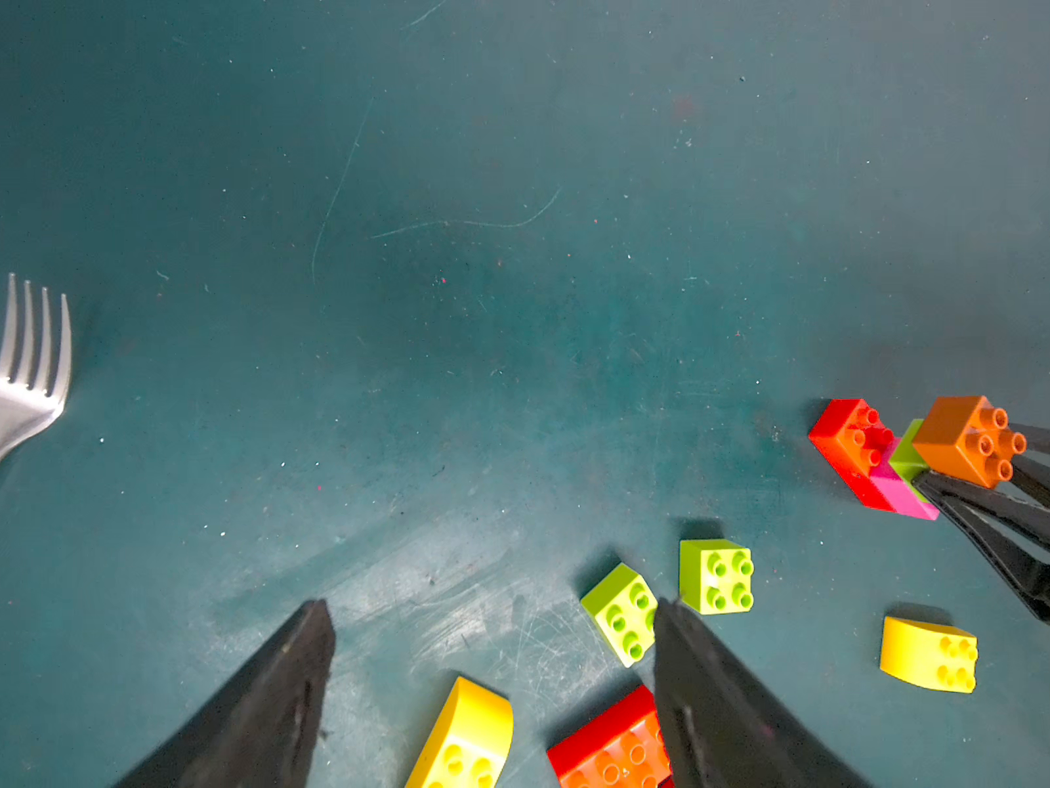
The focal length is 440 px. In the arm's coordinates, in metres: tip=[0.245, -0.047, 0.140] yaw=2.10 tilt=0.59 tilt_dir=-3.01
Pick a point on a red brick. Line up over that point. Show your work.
Red brick: pixel (848, 436)
Spot straight below the gripper: (433, 509)
Gap right in the image ≈ 0.237 m
Gap up in the image ≈ 0.031 m
Image right, in the arm's axes = (cos(yaw), sin(yaw)) = (cos(2.10), sin(2.10)) = (-0.505, 0.863)
Image up, in the arm's axes = (-sin(yaw), cos(yaw)) = (-0.863, -0.505)
Move = gap right * image right + gap up * image up = 0.237 * (-0.505, 0.863) + 0.031 * (-0.863, -0.505) = (-0.146, 0.189) m
New position = tip + move = (0.245, -0.047) + (-0.146, 0.189) = (0.099, 0.142) m
Distance to move = sqrt((-0.146)^2 + 0.189^2) = 0.239 m
Lined up to begin with (within 0.02 m)? 0.239 >= 0.02, so no
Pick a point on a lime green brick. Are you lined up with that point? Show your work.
Lime green brick: pixel (908, 456)
Spot straight below the gripper: (433, 509)
Gap right in the image ≈ 0.250 m
Gap up in the image ≈ 0.022 m
Image right, in the arm's axes = (cos(yaw), sin(yaw)) = (cos(2.10), sin(2.10)) = (-0.505, 0.863)
Image up, in the arm's axes = (-sin(yaw), cos(yaw)) = (-0.863, -0.505)
Move = gap right * image right + gap up * image up = 0.250 * (-0.505, 0.863) + 0.022 * (-0.863, -0.505) = (-0.145, 0.205) m
New position = tip + move = (0.245, -0.047) + (-0.145, 0.205) = (0.100, 0.158) m
Distance to move = sqrt((-0.145)^2 + 0.205^2) = 0.251 m
Lined up (within 0.02 m)? 0.251 >= 0.02, so no
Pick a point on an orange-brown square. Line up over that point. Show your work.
Orange-brown square: pixel (968, 439)
Spot straight below the gripper: (433, 509)
Gap right in the image ≈ 0.244 m
Gap up in the image ≈ 0.031 m
Image right, in the arm's axes = (cos(yaw), sin(yaw)) = (cos(2.10), sin(2.10)) = (-0.505, 0.863)
Image up, in the arm's axes = (-sin(yaw), cos(yaw)) = (-0.863, -0.505)
Move = gap right * image right + gap up * image up = 0.244 * (-0.505, 0.863) + 0.031 * (-0.863, -0.505) = (-0.150, 0.195) m
New position = tip + move = (0.245, -0.047) + (-0.150, 0.195) = (0.095, 0.148) m
Distance to move = sqrt((-0.150)^2 + 0.195^2) = 0.246 m
Lined up to begin with (within 0.02 m)? 0.246 >= 0.02, so no
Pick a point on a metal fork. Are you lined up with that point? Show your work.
Metal fork: pixel (21, 397)
Spot straight below the gripper: (433, 509)
Gap right in the image ≈ -0.170 m
Gap up in the image ≈ 0.052 m
Image right, in the arm's axes = (cos(yaw), sin(yaw)) = (cos(2.10), sin(2.10)) = (-0.505, 0.863)
Image up, in the arm's axes = (-sin(yaw), cos(yaw)) = (-0.863, -0.505)
Move = gap right * image right + gap up * image up = -0.170 * (-0.505, 0.863) + 0.052 * (-0.863, -0.505) = (0.041, -0.173) m
New position = tip + move = (0.245, -0.047) + (0.041, -0.173) = (0.286, -0.220) m
Distance to move = sqrt(0.041^2 + (-0.173)^2) = 0.178 m
Lined up (within 0.02 m)? 0.178 >= 0.02, so no
